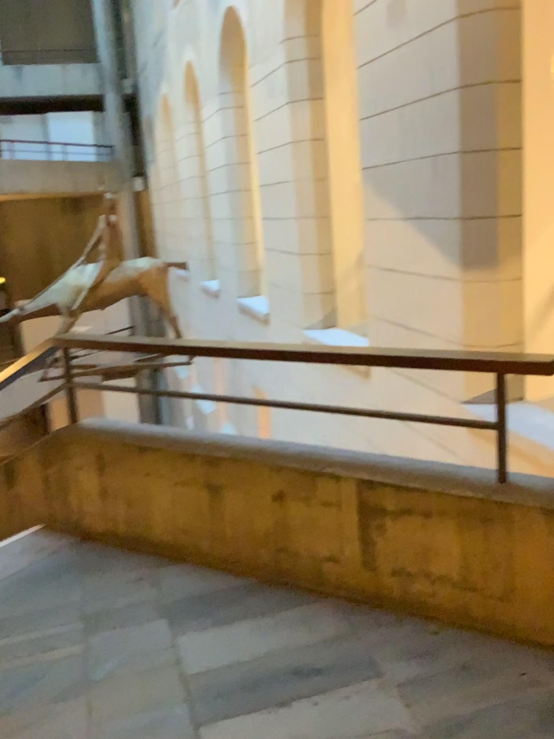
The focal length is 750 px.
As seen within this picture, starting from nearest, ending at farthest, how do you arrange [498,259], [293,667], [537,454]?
[293,667], [537,454], [498,259]

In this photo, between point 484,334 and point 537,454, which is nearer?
point 537,454

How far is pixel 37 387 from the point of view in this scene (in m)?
4.02

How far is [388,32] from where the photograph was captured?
4.89m

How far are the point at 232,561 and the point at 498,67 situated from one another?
10.5 ft

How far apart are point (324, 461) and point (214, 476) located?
53cm

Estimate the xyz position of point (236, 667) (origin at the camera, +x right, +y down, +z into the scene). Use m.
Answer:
(-0.13, 0.98, 2.50)

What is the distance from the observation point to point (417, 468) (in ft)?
8.92

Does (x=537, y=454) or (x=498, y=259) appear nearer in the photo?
(x=537, y=454)

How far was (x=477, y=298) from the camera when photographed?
4.67 m

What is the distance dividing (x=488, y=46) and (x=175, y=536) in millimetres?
3261

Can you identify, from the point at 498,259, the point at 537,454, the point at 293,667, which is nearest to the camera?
the point at 293,667

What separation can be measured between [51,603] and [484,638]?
166 cm

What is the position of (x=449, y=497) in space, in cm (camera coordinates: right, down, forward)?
(59, 44, 260)

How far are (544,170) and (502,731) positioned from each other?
141 inches

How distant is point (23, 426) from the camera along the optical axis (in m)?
4.02

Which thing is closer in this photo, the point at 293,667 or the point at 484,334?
the point at 293,667

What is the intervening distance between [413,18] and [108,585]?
380 centimetres

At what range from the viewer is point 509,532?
249 cm

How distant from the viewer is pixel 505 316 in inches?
186

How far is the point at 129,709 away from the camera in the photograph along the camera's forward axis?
7.66 feet

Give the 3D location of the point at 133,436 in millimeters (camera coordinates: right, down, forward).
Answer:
(-649, 304, 3415)

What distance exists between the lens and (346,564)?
113 inches
